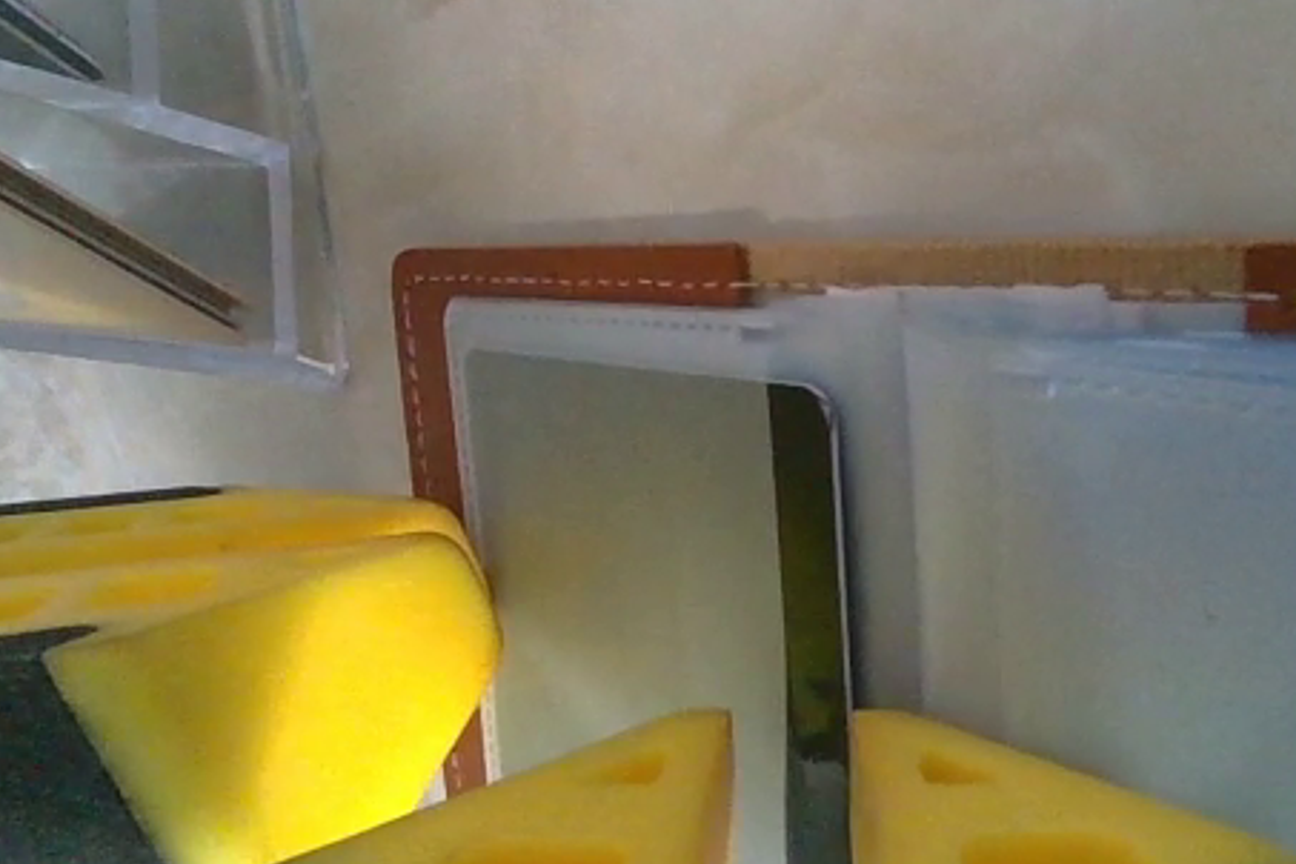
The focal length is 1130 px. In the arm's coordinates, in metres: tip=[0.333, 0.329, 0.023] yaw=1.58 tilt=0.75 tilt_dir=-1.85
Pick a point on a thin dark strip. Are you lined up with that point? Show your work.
Thin dark strip: pixel (805, 559)
Spot straight below the gripper: (833, 741)
Error right in the image: about -0.005 m
Error up in the image: about 0.015 m
Image right, in the arm's axes = (cos(yaw), sin(yaw)) = (cos(1.58), sin(1.58)) = (-0.009, 1.000)
Image up, in the arm's axes = (-sin(yaw), cos(yaw)) = (-1.000, -0.009)
Move = error right * image right + error up * image up = -0.005 * (-0.009, 1.000) + 0.015 * (-1.000, -0.009) = (-0.015, -0.005) m
New position = tip + move = (0.333, 0.329) + (-0.015, -0.005) = (0.318, 0.324) m
Length of the move = sqrt((-0.015)^2 + (-0.005)^2) = 0.016 m
Lined up (within 0.02 m)? 0.016 < 0.02, so yes
